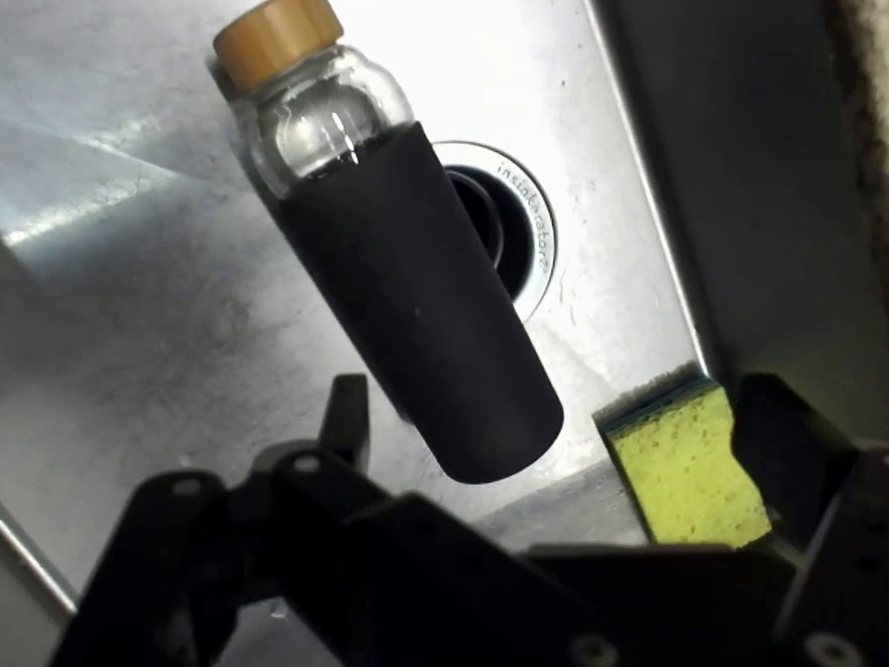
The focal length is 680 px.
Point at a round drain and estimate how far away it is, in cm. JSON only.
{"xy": [533, 221], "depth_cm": 38.0}
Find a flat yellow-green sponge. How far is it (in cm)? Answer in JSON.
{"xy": [690, 468], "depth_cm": 43.0}
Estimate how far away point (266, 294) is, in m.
0.36
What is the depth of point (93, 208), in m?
0.33
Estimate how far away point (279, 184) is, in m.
0.30
